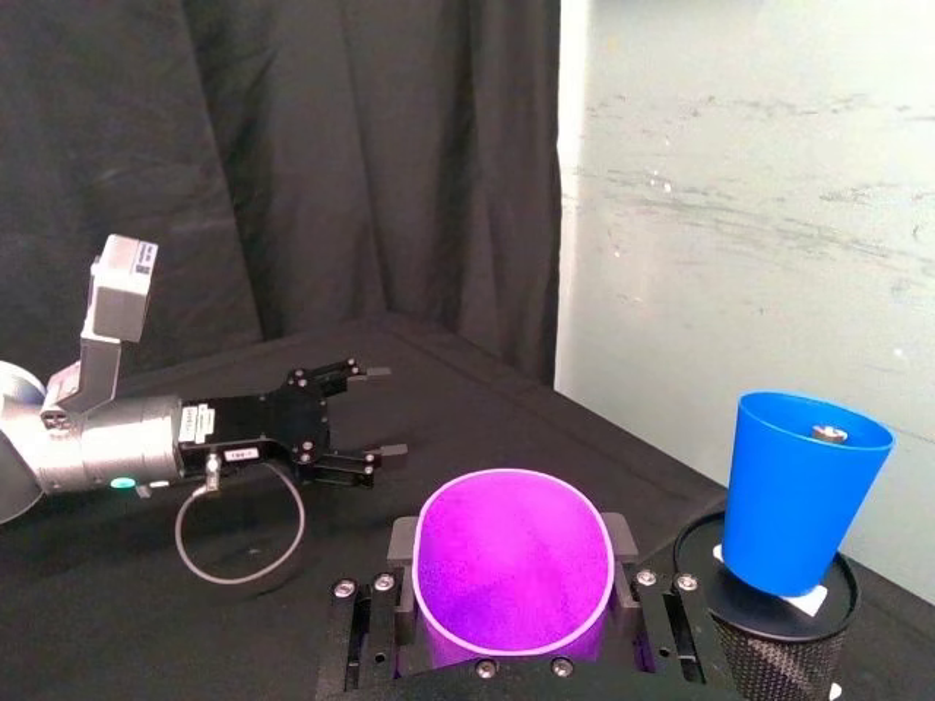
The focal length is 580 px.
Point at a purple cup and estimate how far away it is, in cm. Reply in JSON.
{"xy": [514, 554], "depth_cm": 16.7}
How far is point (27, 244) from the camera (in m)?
0.650
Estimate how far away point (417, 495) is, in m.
0.505
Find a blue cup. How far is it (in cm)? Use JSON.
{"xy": [799, 485], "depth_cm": 24.2}
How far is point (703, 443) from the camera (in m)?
0.875
